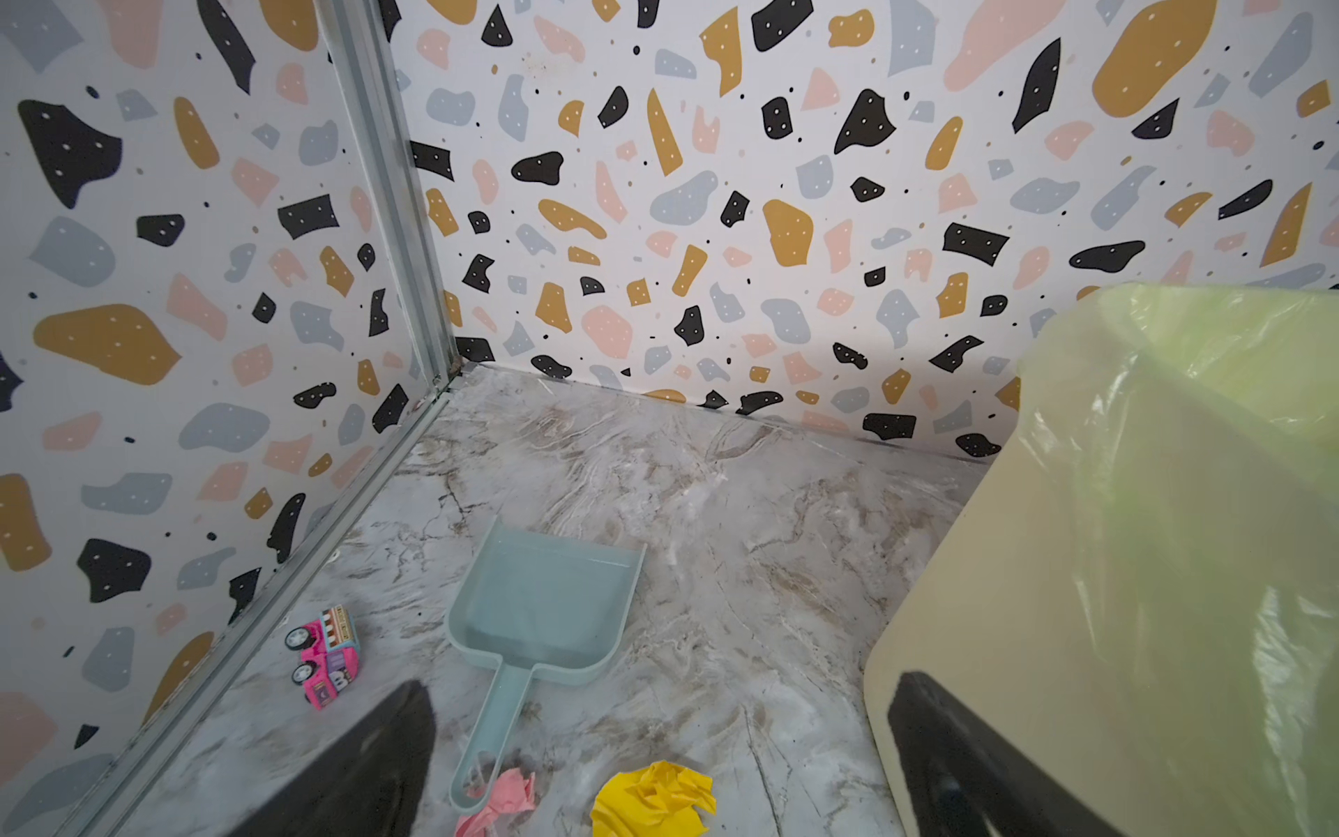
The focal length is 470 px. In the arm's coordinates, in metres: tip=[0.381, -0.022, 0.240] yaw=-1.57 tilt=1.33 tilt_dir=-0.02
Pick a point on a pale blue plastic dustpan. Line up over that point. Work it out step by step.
Pale blue plastic dustpan: pixel (537, 617)
Spot straight below the gripper: below the image
Gap right in the image: about -0.067 m
Gap up in the image: about 0.147 m
Image right, in the arm's axes = (cos(yaw), sin(yaw)) = (cos(-1.57), sin(-1.57)) = (0.001, -1.000)
Image up, in the arm's axes = (-sin(yaw), cos(yaw)) = (1.000, 0.001)
Move = gap right * image right + gap up * image up = -0.067 * (0.001, -1.000) + 0.147 * (1.000, 0.001) = (0.147, 0.067) m
Goal = tip + move = (0.381, -0.022) + (0.147, 0.067) = (0.528, 0.045) m
Length of the move = sqrt(0.147^2 + 0.067^2) = 0.162 m
Already lined up (within 0.02 m)? 0.162 >= 0.02, so no
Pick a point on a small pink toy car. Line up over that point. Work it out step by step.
Small pink toy car: pixel (328, 640)
Spot straight below the gripper: below the image
Gap right in the image: about -0.189 m
Gap up in the image: about 0.112 m
Image right, in the arm's axes = (cos(yaw), sin(yaw)) = (cos(-1.57), sin(-1.57)) = (0.001, -1.000)
Image up, in the arm's axes = (-sin(yaw), cos(yaw)) = (1.000, 0.001)
Move = gap right * image right + gap up * image up = -0.189 * (0.001, -1.000) + 0.112 * (1.000, 0.001) = (0.112, 0.189) m
Goal = tip + move = (0.381, -0.022) + (0.112, 0.189) = (0.493, 0.167) m
Length of the move = sqrt(0.112^2 + 0.189^2) = 0.220 m
Already lined up (within 0.02 m)? 0.220 >= 0.02, so no
